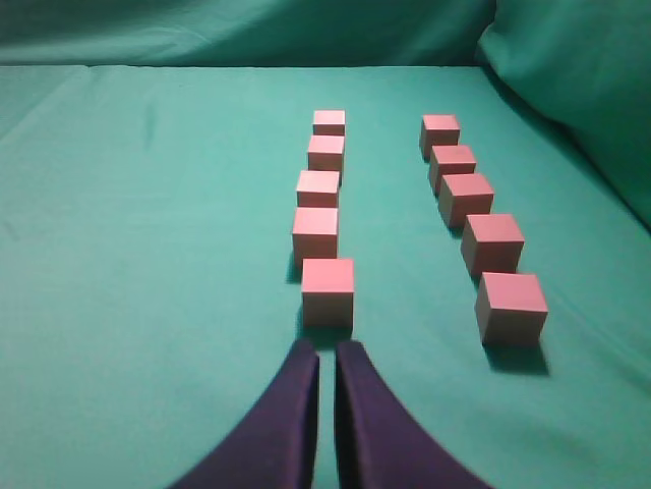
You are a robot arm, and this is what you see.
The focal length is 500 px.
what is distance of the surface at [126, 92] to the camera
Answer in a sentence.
As far as I can tell, the surface at [126, 92] is 566 mm from the camera.
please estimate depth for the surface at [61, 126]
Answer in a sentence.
Along the camera's viewing axis, the surface at [61, 126] is 494 mm out.
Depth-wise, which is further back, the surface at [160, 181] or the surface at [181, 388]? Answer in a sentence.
Of the pair the surface at [160, 181] and the surface at [181, 388], the one farther out is the surface at [160, 181].
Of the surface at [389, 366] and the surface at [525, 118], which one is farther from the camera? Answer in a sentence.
Comparing the surface at [525, 118] with the surface at [389, 366], the object at greater depth is the surface at [525, 118].
